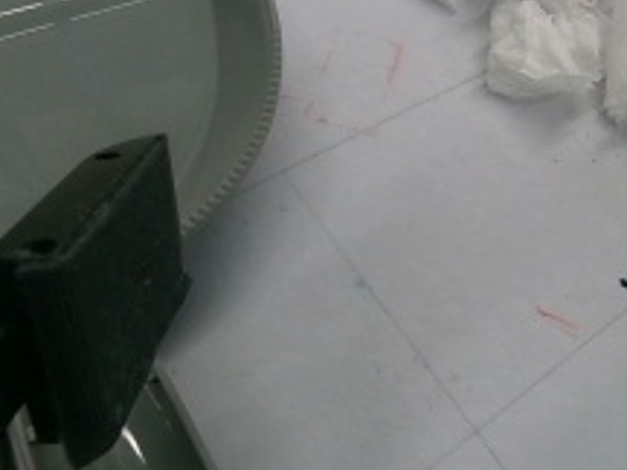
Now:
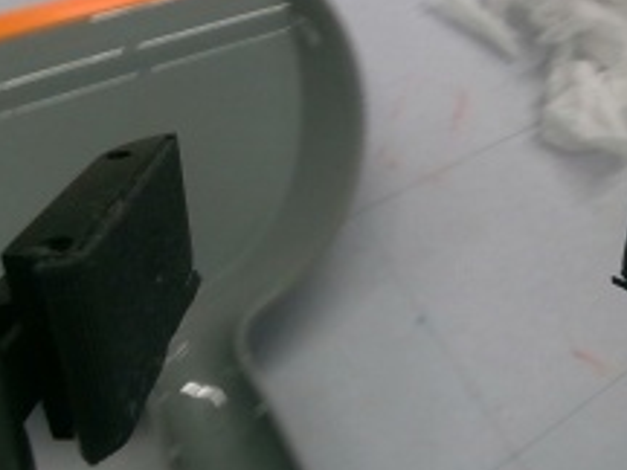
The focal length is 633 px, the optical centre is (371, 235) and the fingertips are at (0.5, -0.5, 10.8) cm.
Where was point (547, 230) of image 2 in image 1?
[500, 182]
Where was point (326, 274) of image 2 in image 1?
[246, 238]
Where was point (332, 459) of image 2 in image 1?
[257, 448]
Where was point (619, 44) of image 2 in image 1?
out of view
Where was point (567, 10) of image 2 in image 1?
out of view
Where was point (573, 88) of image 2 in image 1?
[517, 27]
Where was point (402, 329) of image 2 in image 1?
[338, 295]
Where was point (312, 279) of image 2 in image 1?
[228, 245]
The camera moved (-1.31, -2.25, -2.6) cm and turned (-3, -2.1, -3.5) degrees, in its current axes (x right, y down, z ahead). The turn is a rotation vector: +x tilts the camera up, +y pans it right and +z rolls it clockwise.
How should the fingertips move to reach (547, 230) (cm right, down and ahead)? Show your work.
Same point in image 1: (500, 182)
Lens distortion: small
With the camera's turn undone = (500, 182) rotated by (3, 2.1, 3.5) degrees = (529, 157)
Parallax in y = 157 − 230 = -73 px
Pixels from centre = 157 − 235 = -78 px
Depth = (focal length × move down − pixels from centre × move ahead) / parallax = (633 × (-2.25) − (-78) × (-2.6)) / (-73) = (-1424.25 − 202.8) / (-73) = -1627.05 / (-73) = 22.3 cm
Right of the camera = (x − centre x) × depth / focal length = (547 − 371) × 22.3 / 633 = 6.2 cm
Down from the camera = (y − centre y) × depth / focal length = (230 − 235) × 22.3 / 633 = -0.2 cm
From the fingertips = (right, down, depth) − fingertips = (6.2, -0.2, 22.3) − (0.5, -0.5, 10.8) = (5.7, 0.3, 11.5) cm
Between the fingers? no
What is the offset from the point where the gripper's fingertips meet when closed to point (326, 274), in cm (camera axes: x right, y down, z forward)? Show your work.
Same point in image 1: (246, 238)
Lens distortion: small
With the camera's turn undone = (246, 238) rotated by (3, 2.1, 3.5) degrees = (271, 198)
Parallax in y = 198 − 274 = -76 px
Pixels from centre = 198 − 235 = -37 px
Depth = (focal length × move down − pixels from centre × move ahead) / parallax = (633 × (-2.25) − (-37) × (-2.6)) / (-76) = (-1424.25 − 96.2) / (-76) = -1520.45 / (-76) = 20.0 cm
Right of the camera = (x − centre x) × depth / focal length = (326 − 371) × 20.0 / 633 = -1.4 cm
Down from the camera = (y − centre y) × depth / focal length = (274 − 235) × 20.0 / 633 = 1.2 cm
From the fingertips = (right, down, depth) − fingertips = (-1.4, 1.2, 20.0) − (0.5, -0.5, 10.8) = (-1.9, 1.7, 9.2) cm
Between the fingers? no
